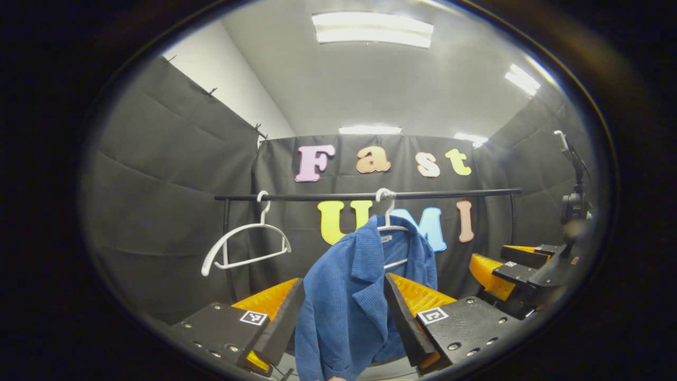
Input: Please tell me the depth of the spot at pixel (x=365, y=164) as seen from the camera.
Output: approx. 110.3 centimetres
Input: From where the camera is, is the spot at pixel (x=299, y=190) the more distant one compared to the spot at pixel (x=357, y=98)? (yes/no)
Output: no
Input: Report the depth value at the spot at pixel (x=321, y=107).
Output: approx. 221.0 centimetres
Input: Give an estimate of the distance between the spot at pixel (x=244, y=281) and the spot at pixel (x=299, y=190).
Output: approx. 79.8 centimetres
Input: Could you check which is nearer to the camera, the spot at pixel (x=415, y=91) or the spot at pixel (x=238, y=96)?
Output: the spot at pixel (x=238, y=96)
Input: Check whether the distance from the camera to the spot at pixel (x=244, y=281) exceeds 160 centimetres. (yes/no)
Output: no
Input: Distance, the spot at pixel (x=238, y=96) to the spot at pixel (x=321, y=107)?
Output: approx. 134.5 centimetres
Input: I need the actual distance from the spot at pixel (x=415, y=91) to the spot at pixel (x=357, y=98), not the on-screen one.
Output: approx. 81.9 centimetres
